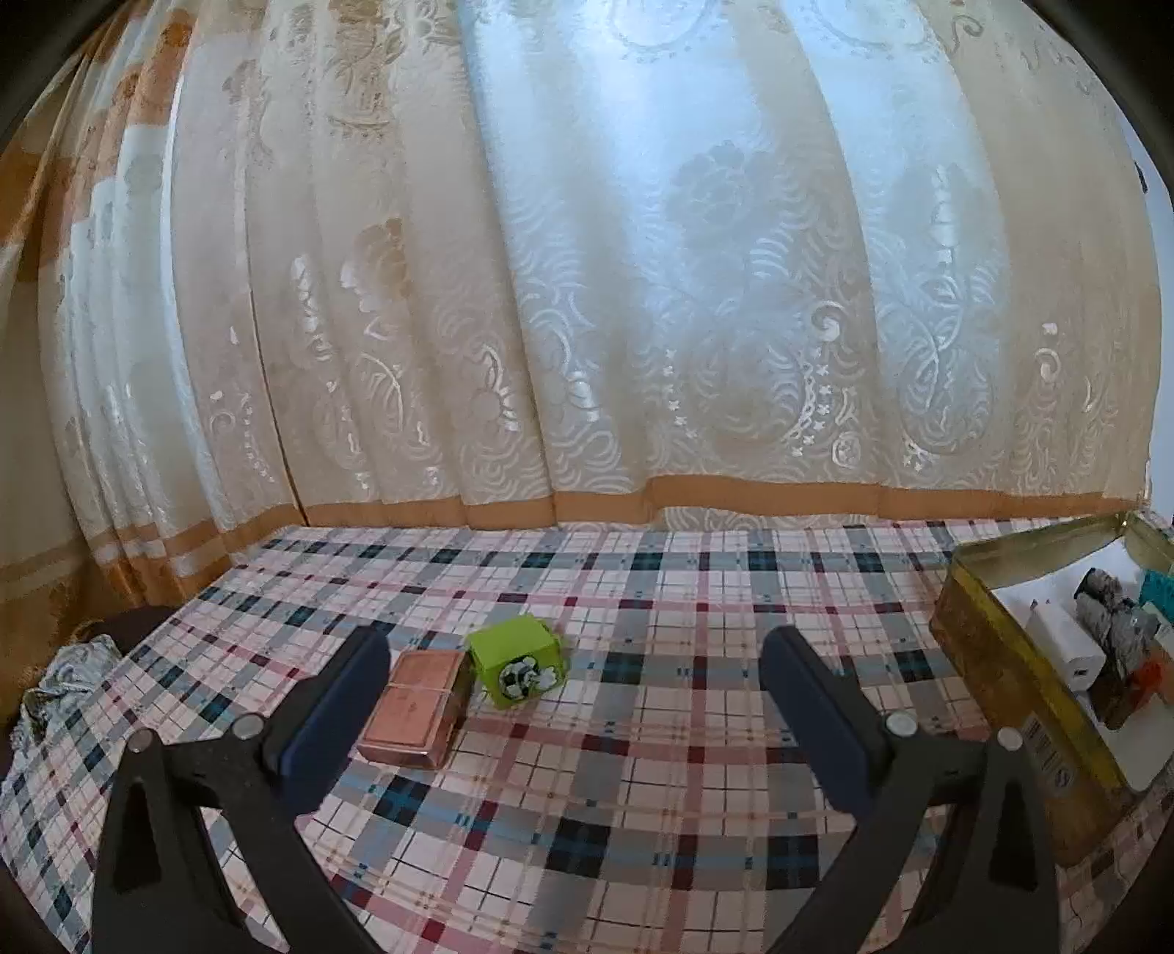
The estimated width of the green cube is four centimetres.
The camera sees the green cube at a depth of twenty-one centimetres.
The camera is separated from the plaid cloth by fifteen centimetres.
